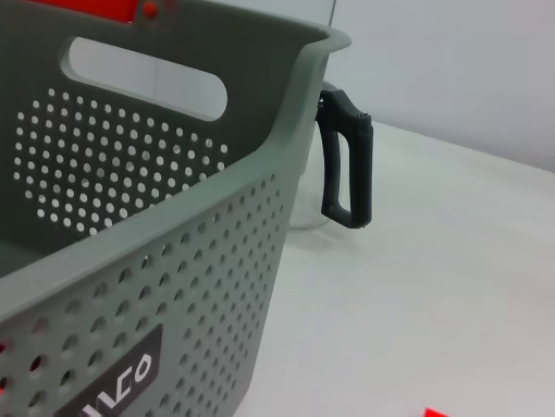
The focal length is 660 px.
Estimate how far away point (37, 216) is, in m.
0.43
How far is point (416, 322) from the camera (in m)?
0.45
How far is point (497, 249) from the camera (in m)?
0.57
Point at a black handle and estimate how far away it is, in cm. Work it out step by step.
Position in the image: (338, 117)
Endpoints: (344, 93), (344, 225)
Size in pixels = 225 − 93 = 132 px
True size ≈ 10.5 cm
Distance = focal length × true size / size in pixels = 660 × 10.5 / 132 = 52.5 cm
